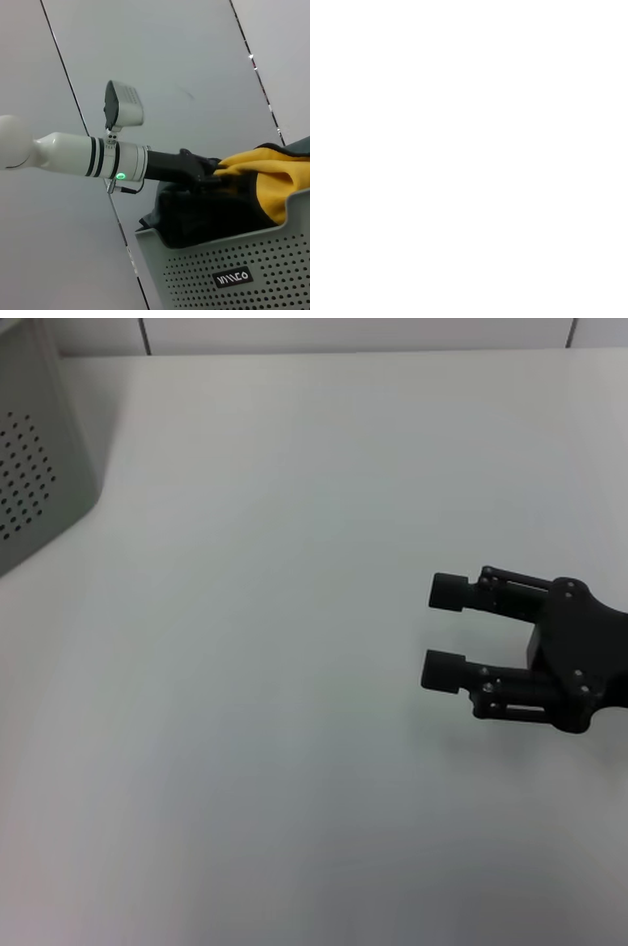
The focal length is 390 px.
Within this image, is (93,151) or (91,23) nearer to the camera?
(93,151)

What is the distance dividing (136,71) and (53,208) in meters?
0.343

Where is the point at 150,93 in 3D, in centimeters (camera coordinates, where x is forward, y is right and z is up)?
(85.9, -1.1, 13.6)

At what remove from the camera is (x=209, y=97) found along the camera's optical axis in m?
0.871

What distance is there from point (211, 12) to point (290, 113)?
0.289 m

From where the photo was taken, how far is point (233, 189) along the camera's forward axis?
1.900ft

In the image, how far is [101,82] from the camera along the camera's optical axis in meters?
0.850

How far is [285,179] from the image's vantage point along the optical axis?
1.700 ft

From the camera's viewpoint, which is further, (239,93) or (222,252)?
(239,93)

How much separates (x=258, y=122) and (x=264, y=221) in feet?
1.300

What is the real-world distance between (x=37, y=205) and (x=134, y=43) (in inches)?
15.96

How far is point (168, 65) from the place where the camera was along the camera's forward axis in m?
0.869

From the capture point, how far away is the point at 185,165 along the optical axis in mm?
589

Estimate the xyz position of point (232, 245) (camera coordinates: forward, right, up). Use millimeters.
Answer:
(532, 104, -122)

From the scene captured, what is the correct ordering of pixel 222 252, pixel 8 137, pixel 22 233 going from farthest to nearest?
pixel 22 233
pixel 222 252
pixel 8 137

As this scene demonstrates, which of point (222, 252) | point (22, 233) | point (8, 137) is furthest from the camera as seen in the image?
point (22, 233)

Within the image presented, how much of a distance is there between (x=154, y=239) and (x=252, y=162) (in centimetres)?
19.0

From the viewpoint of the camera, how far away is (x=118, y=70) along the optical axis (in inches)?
33.69

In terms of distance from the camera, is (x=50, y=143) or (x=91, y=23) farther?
(x=91, y=23)

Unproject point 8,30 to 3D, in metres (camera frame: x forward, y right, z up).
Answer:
(0.816, -0.304, 0.258)

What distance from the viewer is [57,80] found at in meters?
0.835

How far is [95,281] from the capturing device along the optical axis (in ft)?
2.614

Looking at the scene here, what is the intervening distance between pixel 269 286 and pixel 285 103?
451 millimetres
